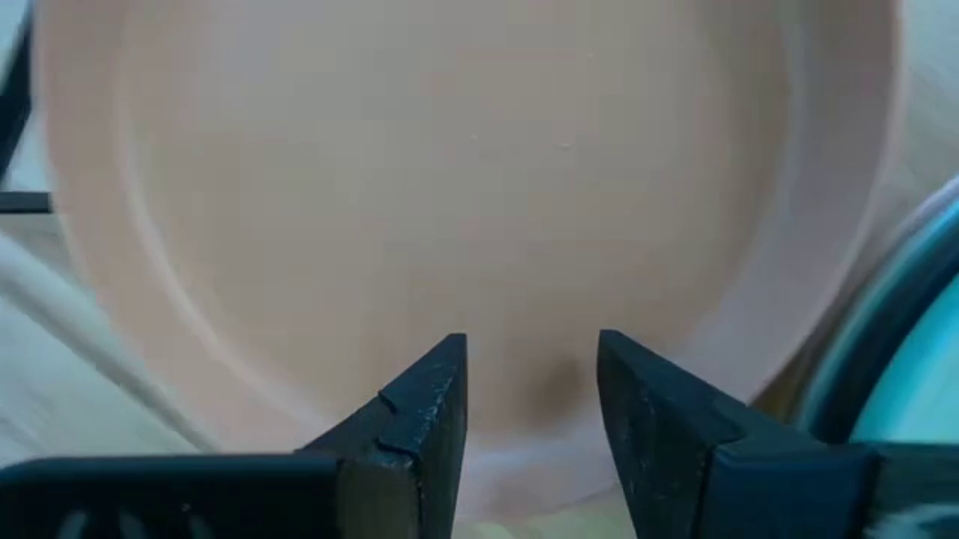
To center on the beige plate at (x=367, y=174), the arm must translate left.
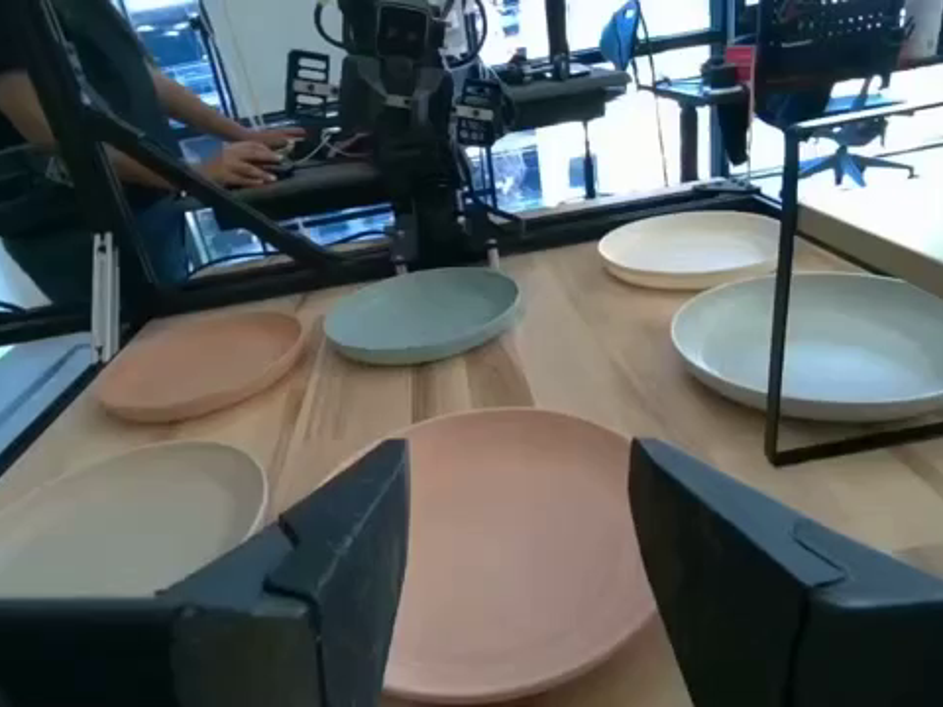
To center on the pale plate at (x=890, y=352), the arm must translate right.
